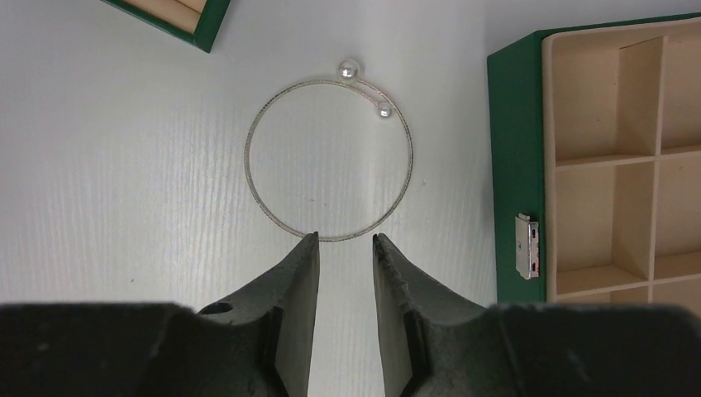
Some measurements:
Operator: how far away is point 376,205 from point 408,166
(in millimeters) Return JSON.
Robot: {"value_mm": 34}
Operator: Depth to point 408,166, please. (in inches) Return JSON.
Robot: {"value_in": 9.5}
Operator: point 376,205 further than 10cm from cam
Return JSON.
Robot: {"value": true}
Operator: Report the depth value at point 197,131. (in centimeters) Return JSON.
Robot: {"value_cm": 23.3}
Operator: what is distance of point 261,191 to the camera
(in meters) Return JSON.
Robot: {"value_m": 0.241}
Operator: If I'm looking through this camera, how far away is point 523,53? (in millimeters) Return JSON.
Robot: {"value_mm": 187}
